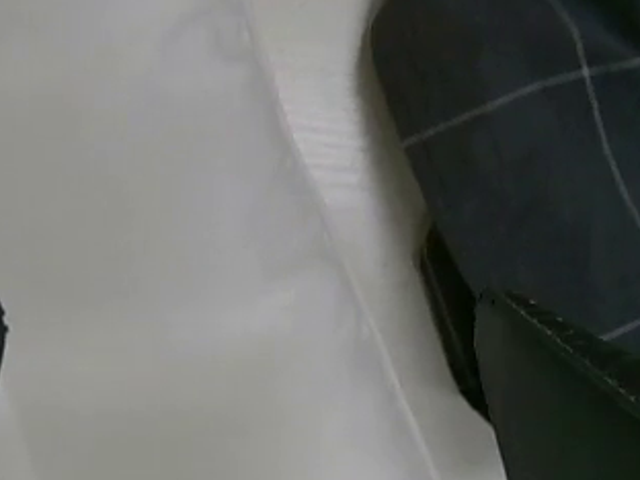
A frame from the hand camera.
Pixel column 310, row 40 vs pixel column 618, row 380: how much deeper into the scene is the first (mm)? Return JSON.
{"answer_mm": 224}

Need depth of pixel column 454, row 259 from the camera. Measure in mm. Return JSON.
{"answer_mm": 324}

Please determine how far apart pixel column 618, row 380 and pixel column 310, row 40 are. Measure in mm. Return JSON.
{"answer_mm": 248}

